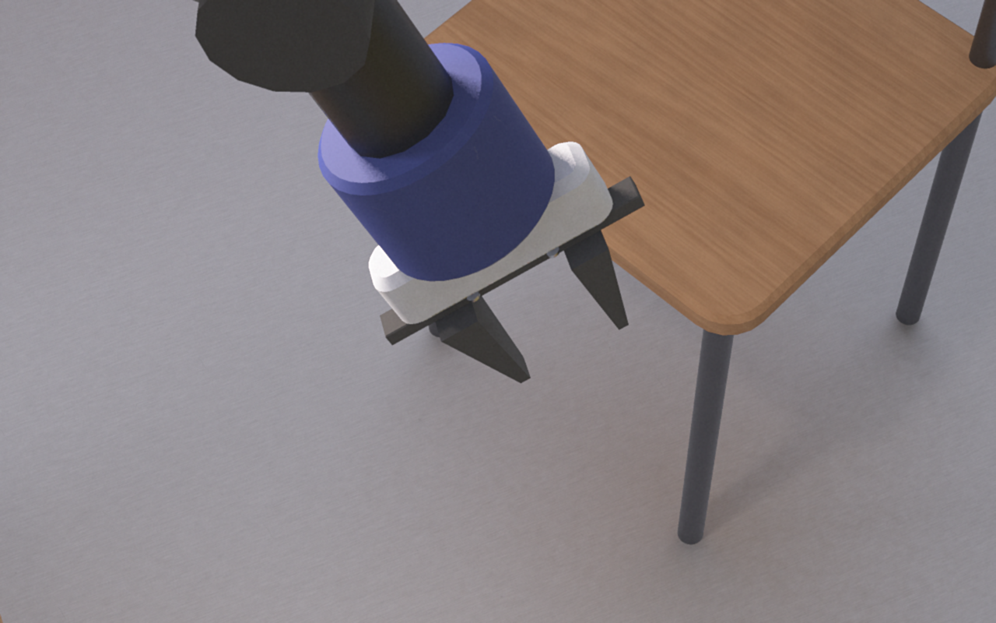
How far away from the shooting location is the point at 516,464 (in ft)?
7.030

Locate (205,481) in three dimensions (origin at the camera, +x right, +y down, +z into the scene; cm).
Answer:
(-32.2, 18.7, 214.0)

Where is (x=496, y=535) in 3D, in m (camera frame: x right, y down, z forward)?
(-0.001, 0.241, 2.098)

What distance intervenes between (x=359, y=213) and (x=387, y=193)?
2.3cm

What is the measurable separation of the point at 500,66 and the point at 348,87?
4.046 feet

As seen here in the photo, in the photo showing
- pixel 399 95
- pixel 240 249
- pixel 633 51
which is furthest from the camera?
pixel 240 249

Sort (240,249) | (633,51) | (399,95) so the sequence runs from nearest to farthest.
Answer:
1. (399,95)
2. (633,51)
3. (240,249)

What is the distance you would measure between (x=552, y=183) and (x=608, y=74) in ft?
3.860

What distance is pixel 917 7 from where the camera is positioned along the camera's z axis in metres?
1.880

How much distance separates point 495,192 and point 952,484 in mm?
1557

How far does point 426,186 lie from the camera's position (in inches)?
25.44

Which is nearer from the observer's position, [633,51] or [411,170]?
[411,170]

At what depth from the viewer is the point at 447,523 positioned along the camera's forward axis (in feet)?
6.910

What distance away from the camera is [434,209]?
654 mm

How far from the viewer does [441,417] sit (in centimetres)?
217.6

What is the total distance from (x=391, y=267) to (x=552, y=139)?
1.113 metres

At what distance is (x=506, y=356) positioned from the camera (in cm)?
73.9

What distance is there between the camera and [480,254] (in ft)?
2.201

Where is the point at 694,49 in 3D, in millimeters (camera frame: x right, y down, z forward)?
(188, -250, 1858)

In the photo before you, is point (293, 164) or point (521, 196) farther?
point (293, 164)

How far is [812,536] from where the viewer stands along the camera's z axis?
2.088 m

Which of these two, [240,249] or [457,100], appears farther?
[240,249]
